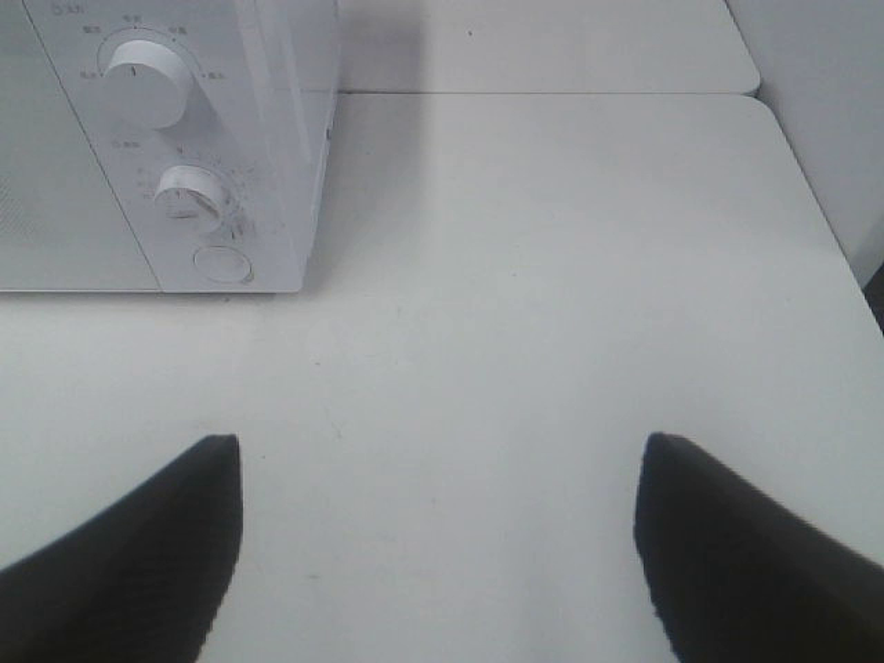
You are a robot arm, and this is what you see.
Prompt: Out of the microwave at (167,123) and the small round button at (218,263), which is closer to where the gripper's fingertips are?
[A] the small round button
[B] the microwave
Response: [B] the microwave

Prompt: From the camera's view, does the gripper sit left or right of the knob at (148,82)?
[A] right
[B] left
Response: [A] right

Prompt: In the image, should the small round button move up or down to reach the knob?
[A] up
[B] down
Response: [A] up

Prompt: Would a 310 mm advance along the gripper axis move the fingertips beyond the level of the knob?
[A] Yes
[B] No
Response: [A] Yes

